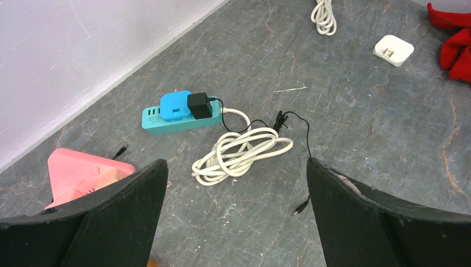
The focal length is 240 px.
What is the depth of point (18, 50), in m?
0.425
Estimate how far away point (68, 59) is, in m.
0.490
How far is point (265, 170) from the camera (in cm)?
43.5
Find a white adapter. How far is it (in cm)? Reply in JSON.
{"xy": [393, 49], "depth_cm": 48.6}
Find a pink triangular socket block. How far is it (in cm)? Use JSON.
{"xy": [82, 172], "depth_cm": 40.5}
